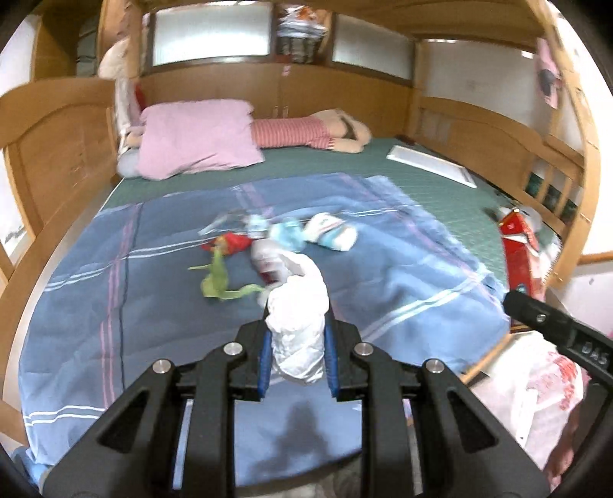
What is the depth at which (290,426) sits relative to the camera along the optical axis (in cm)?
20.6

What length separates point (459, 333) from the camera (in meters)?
0.30

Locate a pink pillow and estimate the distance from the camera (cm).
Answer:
(195, 138), 75.9 cm

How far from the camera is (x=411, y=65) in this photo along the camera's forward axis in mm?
1277

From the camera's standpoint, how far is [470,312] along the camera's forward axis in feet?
1.09

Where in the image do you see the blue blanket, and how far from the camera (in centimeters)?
(115,306), 29.8 centimeters

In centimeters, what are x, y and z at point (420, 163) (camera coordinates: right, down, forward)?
(63.6, -42.9, 105.3)

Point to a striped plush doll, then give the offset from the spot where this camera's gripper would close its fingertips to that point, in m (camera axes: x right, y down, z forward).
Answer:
(307, 132), offset (0.047, -0.588, 0.921)

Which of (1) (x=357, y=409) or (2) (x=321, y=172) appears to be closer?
(1) (x=357, y=409)

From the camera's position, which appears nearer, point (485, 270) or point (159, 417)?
point (159, 417)

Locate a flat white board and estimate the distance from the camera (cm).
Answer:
[433,161], 115.6 cm

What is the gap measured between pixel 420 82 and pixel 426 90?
3.16 inches

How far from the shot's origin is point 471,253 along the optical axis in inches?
18.48

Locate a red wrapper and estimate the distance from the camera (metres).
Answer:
(231, 242), 0.415 metres

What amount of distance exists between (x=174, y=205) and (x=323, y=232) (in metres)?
0.41

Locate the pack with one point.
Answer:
(517,248)

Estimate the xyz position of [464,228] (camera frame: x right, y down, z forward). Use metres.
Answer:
(0.502, -0.055, 0.579)

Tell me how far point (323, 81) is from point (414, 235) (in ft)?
4.03

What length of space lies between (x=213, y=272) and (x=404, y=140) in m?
1.74

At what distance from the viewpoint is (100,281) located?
1.095 feet

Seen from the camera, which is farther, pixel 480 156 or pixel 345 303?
pixel 480 156

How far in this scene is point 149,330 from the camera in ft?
0.92

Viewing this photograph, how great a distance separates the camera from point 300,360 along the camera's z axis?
0.309 ft
